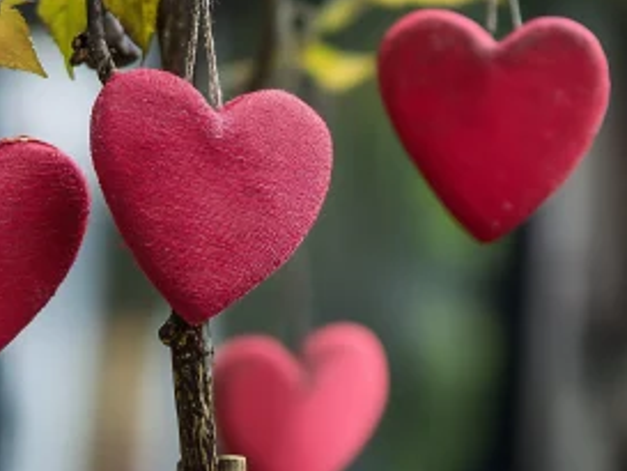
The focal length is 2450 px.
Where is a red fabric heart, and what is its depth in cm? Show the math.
Pixel: (207, 184)
Endpoints: (99, 95), (290, 253)
Size in the image = sqrt((290 - 99)**2 + (253 - 95)**2) = 248 px
True size ~ 8.2 cm
Depth = focal length * true size / size in the image = 2450 * 8.2 / 248 = 81.0 cm
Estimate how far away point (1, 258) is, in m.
0.864
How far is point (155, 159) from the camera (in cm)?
80.4
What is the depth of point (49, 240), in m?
0.862
